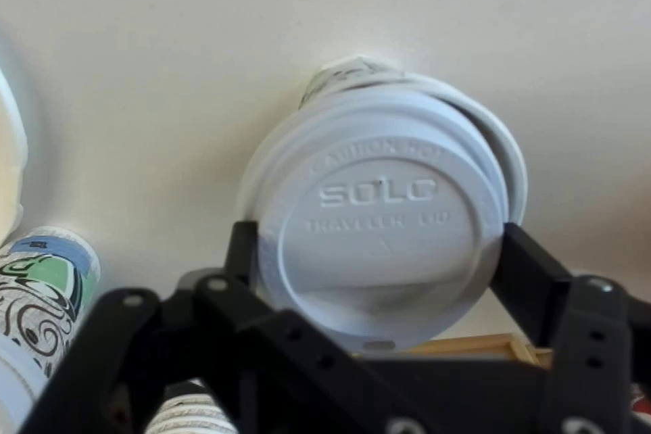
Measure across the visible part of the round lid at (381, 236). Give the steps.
Real size ≈ 8.4 cm
Opposite edges: (347, 92), (408, 347)
Apparent size = √((408 − 347)² + (347 − 92)²) = 262 px
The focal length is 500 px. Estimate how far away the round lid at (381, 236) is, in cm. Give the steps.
Depth = focal length × real size ÷ apparent size = 500 × 8.4 ÷ 262 = 16.0 cm
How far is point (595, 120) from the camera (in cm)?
28.4
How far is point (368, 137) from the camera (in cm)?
13.8
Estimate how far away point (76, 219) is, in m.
0.322
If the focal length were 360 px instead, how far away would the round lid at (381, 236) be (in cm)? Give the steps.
Depth = focal length × real size ÷ apparent size = 360 × 8.4 ÷ 262 = 11.5 cm
